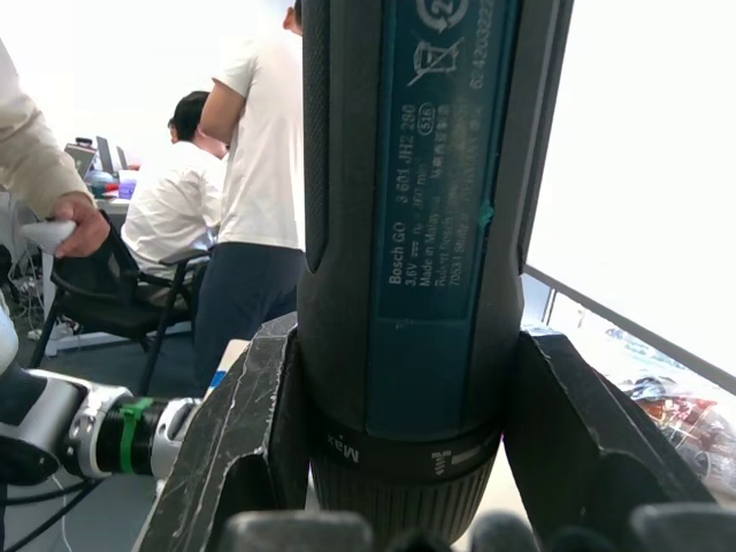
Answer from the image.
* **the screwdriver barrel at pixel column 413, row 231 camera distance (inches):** 2.4
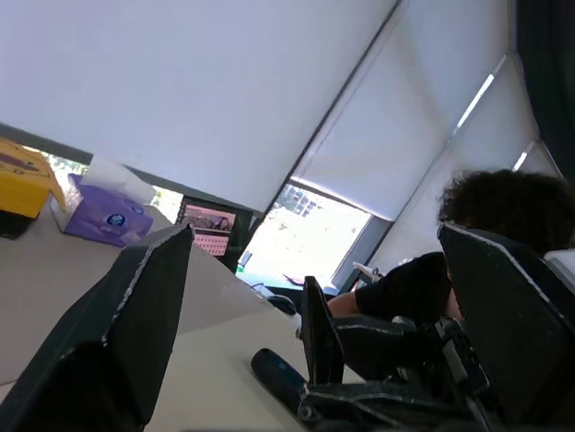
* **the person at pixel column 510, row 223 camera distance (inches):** 24.5
